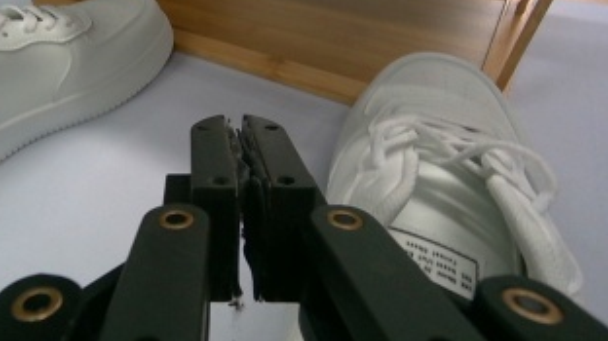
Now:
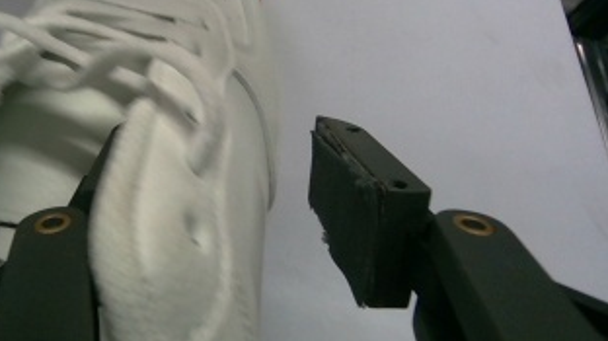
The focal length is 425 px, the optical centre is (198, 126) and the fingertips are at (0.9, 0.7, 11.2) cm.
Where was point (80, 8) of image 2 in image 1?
[424, 120]
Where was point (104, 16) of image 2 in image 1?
[437, 126]
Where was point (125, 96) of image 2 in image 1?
[461, 172]
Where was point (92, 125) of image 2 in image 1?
[439, 184]
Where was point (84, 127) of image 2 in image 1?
[436, 184]
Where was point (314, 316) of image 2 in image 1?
out of view
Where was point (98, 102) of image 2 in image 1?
[440, 172]
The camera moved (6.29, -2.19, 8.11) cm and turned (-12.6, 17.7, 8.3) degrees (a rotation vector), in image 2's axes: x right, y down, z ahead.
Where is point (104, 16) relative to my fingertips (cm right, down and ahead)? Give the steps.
In image 1: (437, 126)
Lens distortion: small
With the camera's turn undone = (437, 126) rotated by (12.6, -17.7, -8.3) degrees = (281, 13)
Parallax in x = 281 - 104 = 177 px
Pixels from centre = 281 - 198 = 83 px
Depth = (focal length * move right - pixels from centre * move ahead) / parallax = (425 * 6.29 - 83 * 8.11) / 177 = (2673.25 - 673.13) / 177 = 2000.12 / 177 = 11.3 cm
Right of the camera = (x - centre x) * depth / focal length = (104 - 198) * 11.3 / 425 = -2.5 cm
Down from the camera = (y - centre y) * depth / focal length = (16 - 126) * 11.3 / 425 = -2.9 cm
Offset = (right, down, depth) - fingertips = (-2.5, -2.9, 11.3) - (0.9, 0.7, 11.2) = (-3.4, -3.6, 0.1) cm
Between the fingers? no
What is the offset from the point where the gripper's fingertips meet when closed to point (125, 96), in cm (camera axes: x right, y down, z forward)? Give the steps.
In image 1: (461, 172)
Lens distortion: small
With the camera's turn undone = (461, 172) rotated by (12.6, -17.7, -8.3) degrees = (303, 53)
Parallax in x = 303 - 125 = 178 px
Pixels from centre = 303 - 198 = 105 px
Depth = (focal length * move right - pixels from centre * move ahead) / parallax = (425 * 6.29 - 105 * 8.11) / 178 = (2673.25 - 851.55) / 178 = 1821.7 / 178 = 10.2 cm
Right of the camera = (x - centre x) * depth / focal length = (125 - 198) * 10.2 / 425 = -1.8 cm
Down from the camera = (y - centre y) * depth / focal length = (96 - 126) * 10.2 / 425 = -0.7 cm
Offset = (right, down, depth) - fingertips = (-1.8, -0.7, 10.2) - (0.9, 0.7, 11.2) = (-2.7, -1.4, -1.0) cm
Between the fingers? maybe
